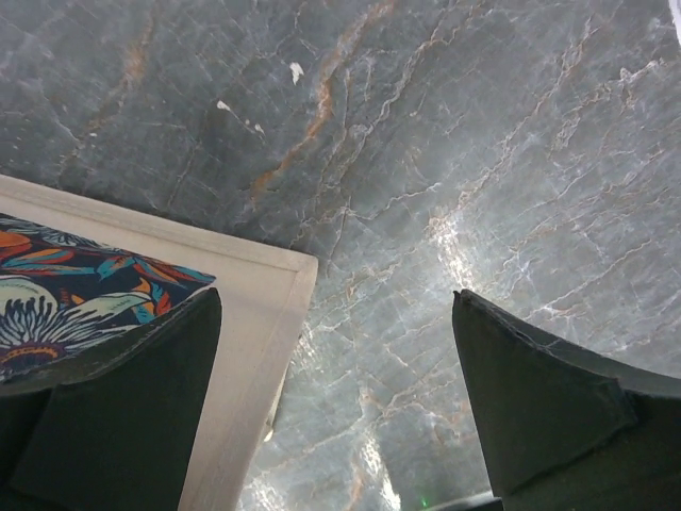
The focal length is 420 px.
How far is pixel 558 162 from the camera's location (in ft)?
0.769

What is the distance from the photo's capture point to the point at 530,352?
0.295 feet

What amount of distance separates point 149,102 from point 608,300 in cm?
30.4

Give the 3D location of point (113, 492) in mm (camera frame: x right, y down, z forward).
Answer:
(-46, 47, 83)

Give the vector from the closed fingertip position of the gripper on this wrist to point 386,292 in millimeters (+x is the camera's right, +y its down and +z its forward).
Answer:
(32, 6, 118)

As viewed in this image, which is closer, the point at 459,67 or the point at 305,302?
the point at 459,67

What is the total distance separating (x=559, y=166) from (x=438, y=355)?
138mm

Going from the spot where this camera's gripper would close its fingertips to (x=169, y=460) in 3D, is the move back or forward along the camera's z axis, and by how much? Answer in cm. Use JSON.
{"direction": "back", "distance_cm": 4.3}

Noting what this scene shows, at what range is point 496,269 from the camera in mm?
257

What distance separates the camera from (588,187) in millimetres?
237

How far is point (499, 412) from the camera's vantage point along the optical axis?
0.106 meters

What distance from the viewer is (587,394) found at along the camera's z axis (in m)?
0.068

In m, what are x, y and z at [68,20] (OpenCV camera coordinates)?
(-0.155, -0.135, 0.235)

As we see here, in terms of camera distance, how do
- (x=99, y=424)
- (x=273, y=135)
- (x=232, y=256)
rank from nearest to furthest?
(x=99, y=424), (x=273, y=135), (x=232, y=256)

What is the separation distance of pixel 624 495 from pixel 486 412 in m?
0.052

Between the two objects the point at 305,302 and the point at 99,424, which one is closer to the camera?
the point at 99,424

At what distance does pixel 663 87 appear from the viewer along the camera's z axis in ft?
0.716

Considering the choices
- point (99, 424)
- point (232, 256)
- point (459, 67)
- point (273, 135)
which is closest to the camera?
point (99, 424)

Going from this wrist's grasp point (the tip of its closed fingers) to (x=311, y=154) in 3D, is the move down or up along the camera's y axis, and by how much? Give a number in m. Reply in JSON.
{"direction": "up", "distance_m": 0.077}

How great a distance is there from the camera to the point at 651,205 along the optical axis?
23.7 centimetres

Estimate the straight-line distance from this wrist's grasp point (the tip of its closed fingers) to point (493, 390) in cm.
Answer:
6.1

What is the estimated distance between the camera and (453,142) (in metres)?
0.236

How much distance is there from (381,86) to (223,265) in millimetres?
143

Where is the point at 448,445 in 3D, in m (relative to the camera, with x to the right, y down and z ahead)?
(0.078, 0.137, 0.300)

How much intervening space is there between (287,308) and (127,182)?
5.11 inches

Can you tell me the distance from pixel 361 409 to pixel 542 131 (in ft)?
0.704

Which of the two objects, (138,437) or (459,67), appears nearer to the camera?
(138,437)
